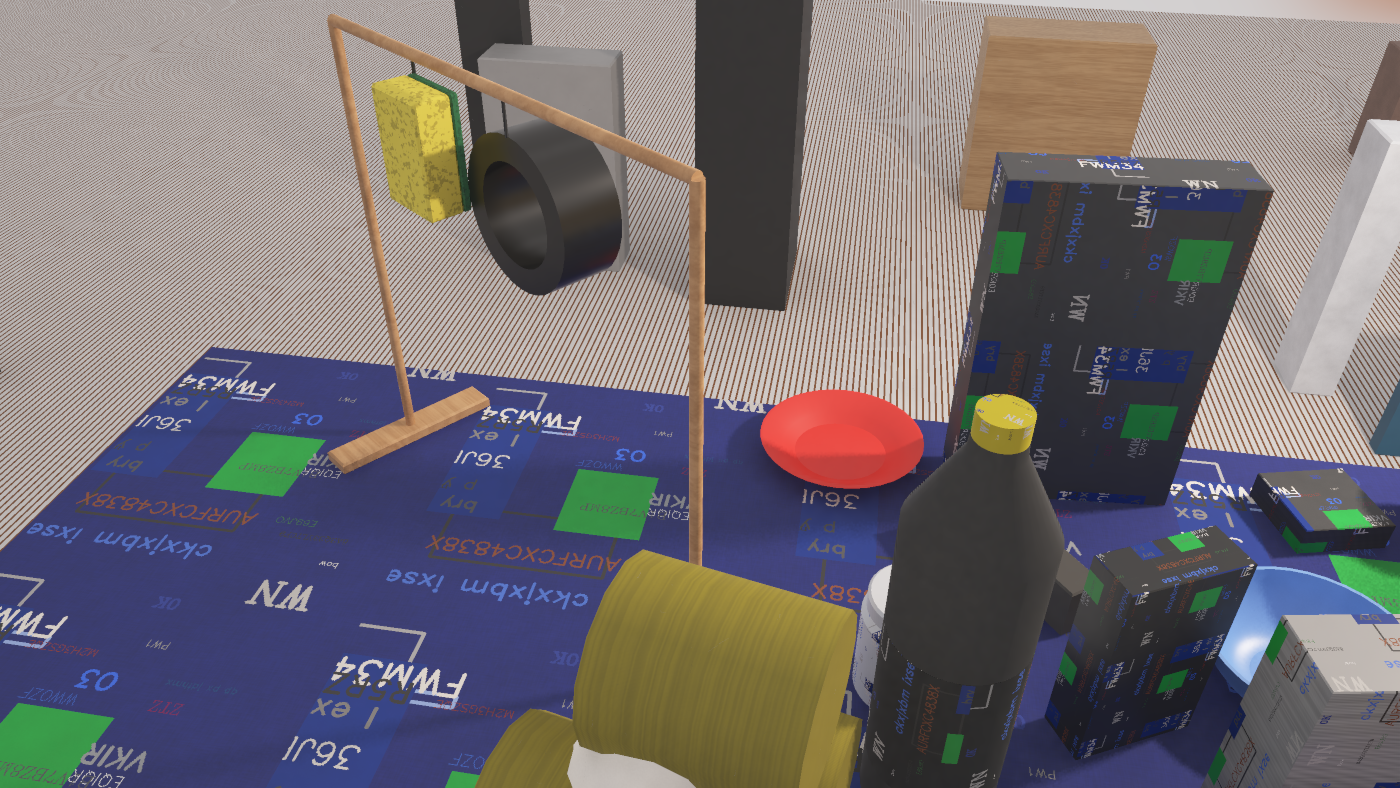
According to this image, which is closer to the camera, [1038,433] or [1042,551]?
[1042,551]

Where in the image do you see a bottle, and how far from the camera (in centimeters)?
(963, 610), 54.4 centimeters

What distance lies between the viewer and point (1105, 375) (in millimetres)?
860

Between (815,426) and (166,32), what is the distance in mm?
4363

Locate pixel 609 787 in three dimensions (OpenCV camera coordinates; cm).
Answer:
(-3.7, 15.9, 41.9)

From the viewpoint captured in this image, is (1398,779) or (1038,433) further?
(1038,433)

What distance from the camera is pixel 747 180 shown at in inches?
91.57

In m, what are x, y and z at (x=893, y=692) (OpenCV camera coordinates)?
(0.114, 0.176, 0.612)

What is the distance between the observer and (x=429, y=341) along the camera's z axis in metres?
2.386

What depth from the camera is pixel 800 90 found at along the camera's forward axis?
2.262 metres

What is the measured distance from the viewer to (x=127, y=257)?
8.901ft

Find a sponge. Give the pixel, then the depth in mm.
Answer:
[422,146], 697 mm

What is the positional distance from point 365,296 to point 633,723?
2.324 meters

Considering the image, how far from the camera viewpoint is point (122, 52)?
4.129 meters

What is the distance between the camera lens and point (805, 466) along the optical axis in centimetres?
97.0

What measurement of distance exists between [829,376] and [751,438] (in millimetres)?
1291

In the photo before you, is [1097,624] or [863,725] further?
[863,725]

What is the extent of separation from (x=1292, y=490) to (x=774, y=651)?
0.715m

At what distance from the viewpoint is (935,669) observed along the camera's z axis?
57.6 centimetres
